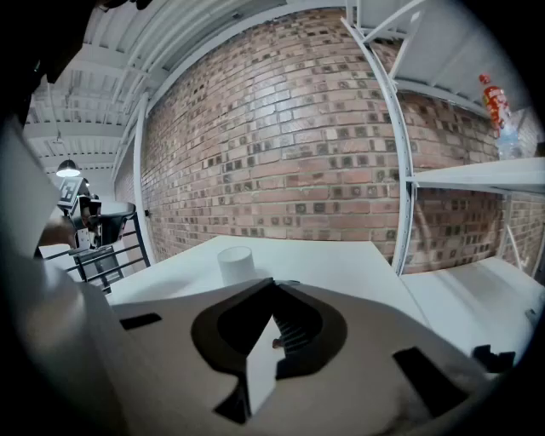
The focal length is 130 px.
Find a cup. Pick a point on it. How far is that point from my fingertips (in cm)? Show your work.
Where the fingertips would meet: at (265, 276), depth ≈ 10.7 cm
Cup: at (236, 263), depth ≈ 25.5 cm
Forward = object depth - fingertip depth = 25.5 - 10.7 = 14.8 cm
Right of the fingertips ≈ -7.0 cm
Down from the fingertips ≈ 4.7 cm
Straight-line distance = √(forward² + right² + down²) = √(14.8² + (-7.0)² + 4.7²) = 17.0 cm
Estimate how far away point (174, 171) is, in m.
0.897
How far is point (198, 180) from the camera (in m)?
0.781
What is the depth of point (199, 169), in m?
0.763
